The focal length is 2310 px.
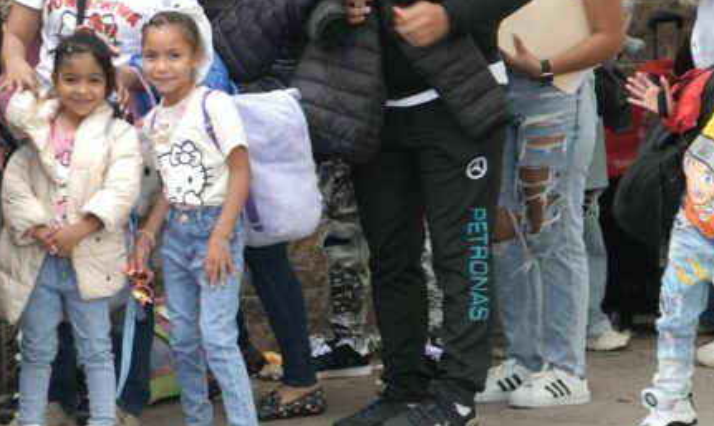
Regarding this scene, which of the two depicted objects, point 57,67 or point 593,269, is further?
point 593,269

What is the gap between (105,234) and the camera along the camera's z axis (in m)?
6.65

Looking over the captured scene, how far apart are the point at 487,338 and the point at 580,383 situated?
30.5 inches

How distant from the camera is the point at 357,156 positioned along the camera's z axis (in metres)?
6.74

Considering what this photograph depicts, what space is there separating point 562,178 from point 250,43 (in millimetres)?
1238

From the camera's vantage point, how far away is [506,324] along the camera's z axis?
7732mm

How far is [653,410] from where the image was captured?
6.83 metres

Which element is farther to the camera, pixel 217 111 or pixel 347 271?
pixel 347 271

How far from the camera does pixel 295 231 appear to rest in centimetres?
676

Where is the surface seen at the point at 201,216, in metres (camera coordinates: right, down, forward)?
(-0.44, 0.01, 6.53)

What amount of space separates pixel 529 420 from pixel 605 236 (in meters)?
1.79

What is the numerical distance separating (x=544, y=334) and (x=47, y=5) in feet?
6.55

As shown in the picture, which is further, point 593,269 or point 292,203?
point 593,269

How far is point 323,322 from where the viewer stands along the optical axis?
8542mm

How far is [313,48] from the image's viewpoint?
679 cm

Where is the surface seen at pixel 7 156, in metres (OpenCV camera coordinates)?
(-1.16, -0.19, 7.70)

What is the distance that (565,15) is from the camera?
7.45 meters

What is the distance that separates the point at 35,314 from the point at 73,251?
22 centimetres

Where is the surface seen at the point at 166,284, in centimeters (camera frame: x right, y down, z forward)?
(-55, 20, 670)

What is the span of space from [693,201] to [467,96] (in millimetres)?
722

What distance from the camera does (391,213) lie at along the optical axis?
6.98 meters
